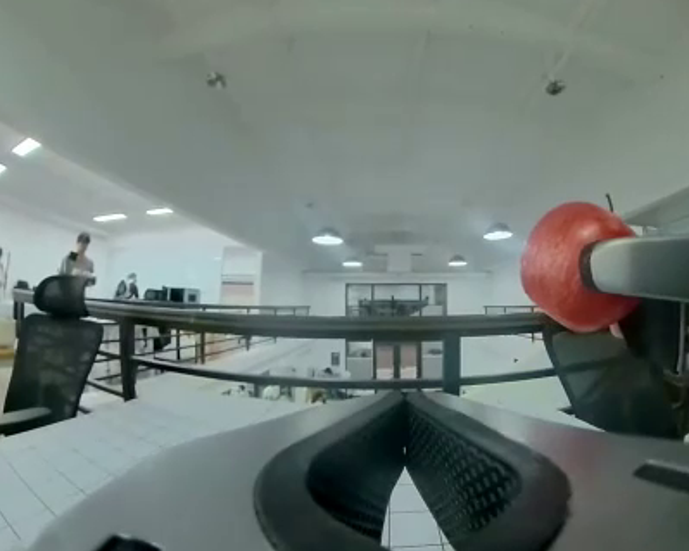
Operator: How far away does the apple at (572, 261) sit from the point where this was shot, in meters?
Robot: 0.10 m
Operator: closest to cam between pixel (265, 171) and pixel (570, 135)?
Robot: pixel (570, 135)
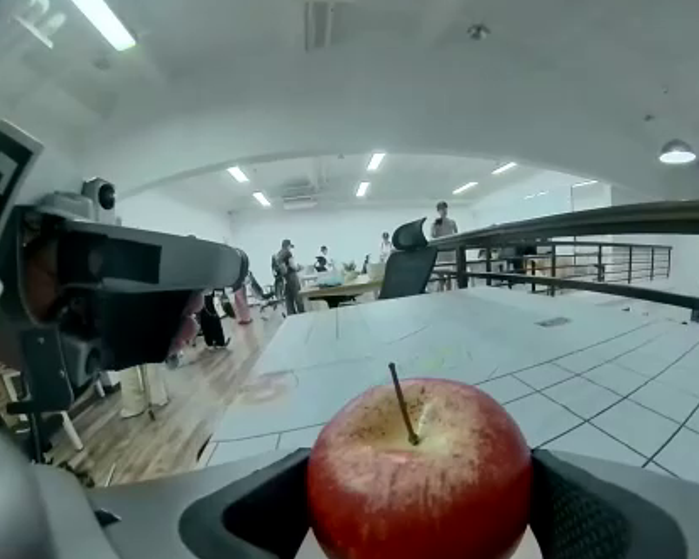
Operator: How far away does pixel (569, 230) sit from the point where this was shot, in meters?
Robot: 0.63 m
